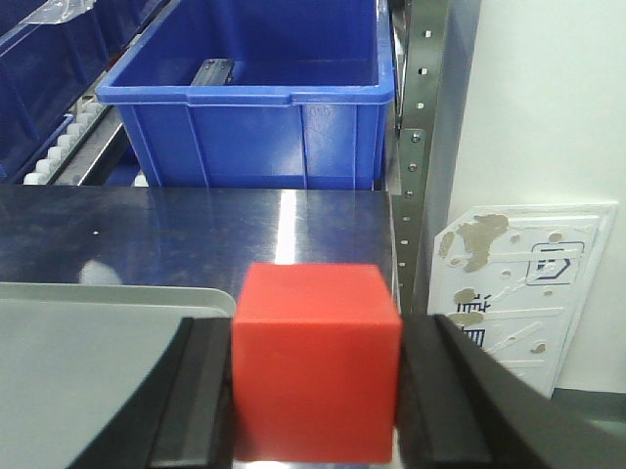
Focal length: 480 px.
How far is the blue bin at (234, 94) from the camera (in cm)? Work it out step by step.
Physical size ≈ 34.1 cm
Edges: (98, 94), (392, 94)
Apparent size = 392 - 98 = 294 px
Depth = focal length × physical size / apparent size = 480 × 34.1 / 294 = 55.7 cm
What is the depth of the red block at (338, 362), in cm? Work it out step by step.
Physical size ≈ 3.3 cm
Edges: (233, 361), (397, 364)
Apparent size = √((397 - 233)² + (364 - 361)²) = 164 px
Depth = focal length × physical size / apparent size = 480 × 3.3 / 164 = 9.7 cm
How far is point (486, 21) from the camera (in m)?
0.709
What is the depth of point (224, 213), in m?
0.594
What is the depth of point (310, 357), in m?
0.093
